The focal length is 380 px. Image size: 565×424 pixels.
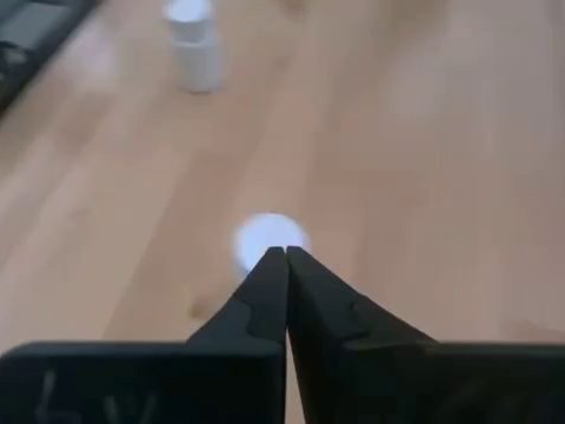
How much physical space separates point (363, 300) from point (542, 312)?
23.3 centimetres

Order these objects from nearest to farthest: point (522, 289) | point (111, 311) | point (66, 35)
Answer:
1. point (111, 311)
2. point (522, 289)
3. point (66, 35)

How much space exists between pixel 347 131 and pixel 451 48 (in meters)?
0.153

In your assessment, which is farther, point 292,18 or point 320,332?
point 292,18

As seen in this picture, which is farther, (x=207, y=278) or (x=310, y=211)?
(x=310, y=211)

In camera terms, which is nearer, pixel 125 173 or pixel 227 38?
pixel 125 173

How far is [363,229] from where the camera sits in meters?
0.279

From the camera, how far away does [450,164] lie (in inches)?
12.25

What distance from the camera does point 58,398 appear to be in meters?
0.035

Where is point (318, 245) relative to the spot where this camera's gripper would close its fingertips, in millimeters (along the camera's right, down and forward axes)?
(25, 5, 161)

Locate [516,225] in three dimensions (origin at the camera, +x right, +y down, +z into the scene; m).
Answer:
(0.164, 0.009, 0.284)

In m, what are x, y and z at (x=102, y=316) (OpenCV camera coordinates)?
(-0.116, 0.068, 0.236)

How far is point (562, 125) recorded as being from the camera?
1.101ft

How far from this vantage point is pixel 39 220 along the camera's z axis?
271 mm

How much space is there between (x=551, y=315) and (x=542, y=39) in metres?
0.286

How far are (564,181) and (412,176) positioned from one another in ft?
0.363

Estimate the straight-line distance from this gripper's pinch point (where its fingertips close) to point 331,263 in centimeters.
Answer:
15.8

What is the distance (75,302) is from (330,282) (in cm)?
21.8

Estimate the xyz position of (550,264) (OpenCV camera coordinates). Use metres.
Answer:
(0.177, 0.035, 0.269)

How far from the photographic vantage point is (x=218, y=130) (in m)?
0.324

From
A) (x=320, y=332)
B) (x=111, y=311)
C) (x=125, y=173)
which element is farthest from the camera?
(x=125, y=173)

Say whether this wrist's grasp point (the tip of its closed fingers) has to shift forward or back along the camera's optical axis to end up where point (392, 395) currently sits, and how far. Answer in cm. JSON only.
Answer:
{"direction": "back", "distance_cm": 6.8}

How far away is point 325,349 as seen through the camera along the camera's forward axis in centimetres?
6.4

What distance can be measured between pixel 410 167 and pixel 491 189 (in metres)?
0.060

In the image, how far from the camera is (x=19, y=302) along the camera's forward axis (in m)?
0.237

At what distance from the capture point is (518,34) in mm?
398

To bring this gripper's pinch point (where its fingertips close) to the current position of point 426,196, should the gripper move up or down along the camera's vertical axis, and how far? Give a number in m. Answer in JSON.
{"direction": "up", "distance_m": 0.030}
